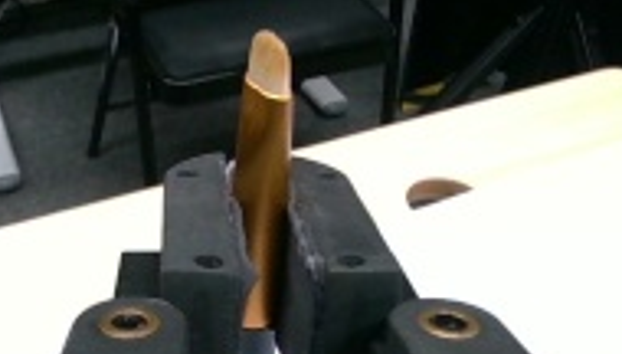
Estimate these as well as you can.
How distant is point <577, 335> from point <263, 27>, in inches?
31.8 inches
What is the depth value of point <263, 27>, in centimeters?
108.4 centimeters
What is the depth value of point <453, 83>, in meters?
1.505 meters
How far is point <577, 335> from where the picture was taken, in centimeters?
36.1 centimeters
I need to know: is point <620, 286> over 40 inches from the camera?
no
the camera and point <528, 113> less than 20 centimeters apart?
no
